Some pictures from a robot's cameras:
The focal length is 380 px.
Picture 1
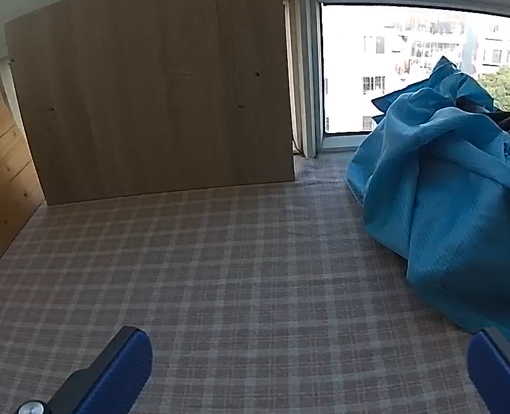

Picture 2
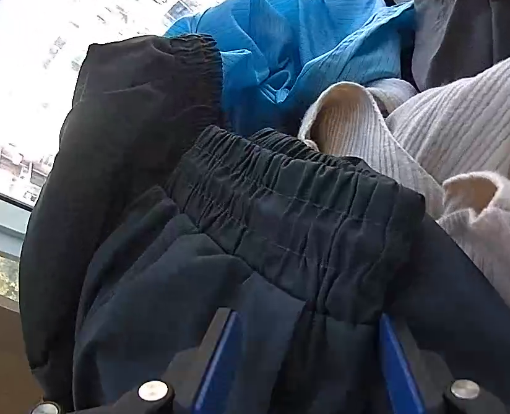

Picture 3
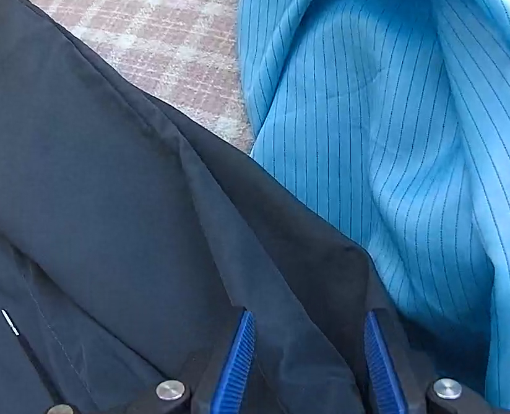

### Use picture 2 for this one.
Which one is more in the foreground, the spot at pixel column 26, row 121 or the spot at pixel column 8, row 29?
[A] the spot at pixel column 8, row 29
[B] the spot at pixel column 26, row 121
[A] the spot at pixel column 8, row 29

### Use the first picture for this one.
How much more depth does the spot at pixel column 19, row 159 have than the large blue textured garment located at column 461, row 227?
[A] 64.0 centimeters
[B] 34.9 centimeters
[B] 34.9 centimeters

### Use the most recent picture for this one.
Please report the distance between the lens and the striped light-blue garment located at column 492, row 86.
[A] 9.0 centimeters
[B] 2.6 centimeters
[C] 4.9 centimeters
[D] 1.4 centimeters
[A] 9.0 centimeters

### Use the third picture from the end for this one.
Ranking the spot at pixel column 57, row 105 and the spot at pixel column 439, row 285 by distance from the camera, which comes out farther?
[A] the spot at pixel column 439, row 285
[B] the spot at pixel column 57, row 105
[B] the spot at pixel column 57, row 105

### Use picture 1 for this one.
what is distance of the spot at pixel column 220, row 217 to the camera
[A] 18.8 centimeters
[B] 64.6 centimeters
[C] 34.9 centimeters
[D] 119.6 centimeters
[B] 64.6 centimeters

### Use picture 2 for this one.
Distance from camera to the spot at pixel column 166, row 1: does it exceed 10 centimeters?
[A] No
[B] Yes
[B] Yes

